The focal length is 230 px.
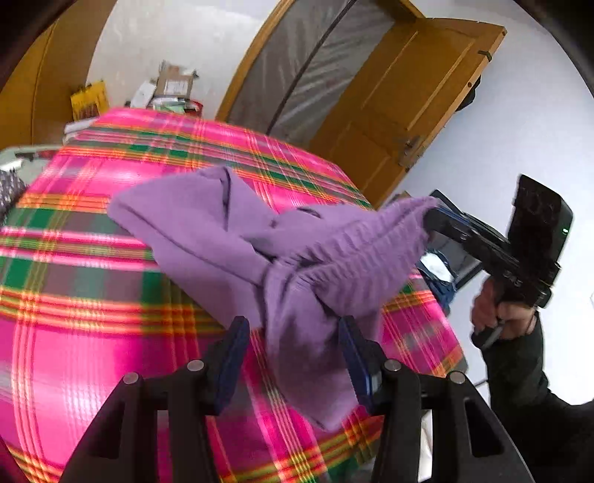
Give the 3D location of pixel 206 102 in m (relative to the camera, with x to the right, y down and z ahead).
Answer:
(-0.530, -0.950, 1.050)

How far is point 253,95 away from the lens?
1.32m

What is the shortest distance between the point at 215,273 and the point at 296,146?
186.7 cm

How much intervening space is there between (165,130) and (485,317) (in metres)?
0.64

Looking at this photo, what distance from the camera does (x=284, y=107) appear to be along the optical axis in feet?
4.82

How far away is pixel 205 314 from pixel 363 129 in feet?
4.61

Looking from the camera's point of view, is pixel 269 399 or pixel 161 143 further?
pixel 161 143

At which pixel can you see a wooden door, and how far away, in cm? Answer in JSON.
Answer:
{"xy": [401, 112], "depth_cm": 90.8}

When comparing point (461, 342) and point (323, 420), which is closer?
point (323, 420)

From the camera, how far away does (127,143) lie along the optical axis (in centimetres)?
29.1

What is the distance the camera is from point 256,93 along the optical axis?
4.311 ft

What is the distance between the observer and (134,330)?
14.6cm

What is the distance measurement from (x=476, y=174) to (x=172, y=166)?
4.012 feet

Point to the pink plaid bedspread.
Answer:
(74, 334)

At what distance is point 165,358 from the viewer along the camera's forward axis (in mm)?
147

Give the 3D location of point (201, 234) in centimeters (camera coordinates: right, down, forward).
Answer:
(-9.0, -2.5, 20.5)

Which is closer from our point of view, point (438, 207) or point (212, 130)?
point (438, 207)

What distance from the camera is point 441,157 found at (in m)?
0.98

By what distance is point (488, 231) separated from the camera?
173mm

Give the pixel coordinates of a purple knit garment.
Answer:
[208,223]
